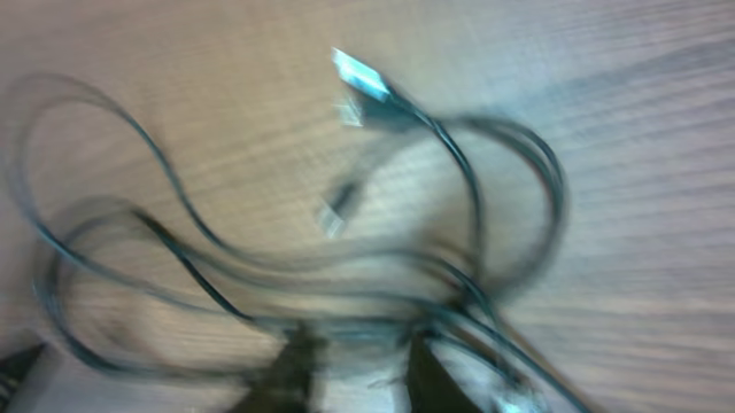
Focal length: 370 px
The camera sees the spot at pixel x=430, y=272 at a depth of 8.1 inches.
The spot at pixel x=152, y=252 and the spot at pixel x=726, y=189 sit about 12.8 inches from each other.
The depth of the spot at pixel x=726, y=189 is 6.6 inches.
The spot at pixel x=167, y=303 sits 9.9 inches from the camera.
A straight line from the spot at pixel x=257, y=83 to the spot at pixel x=409, y=100 would be 3.7 inches long.
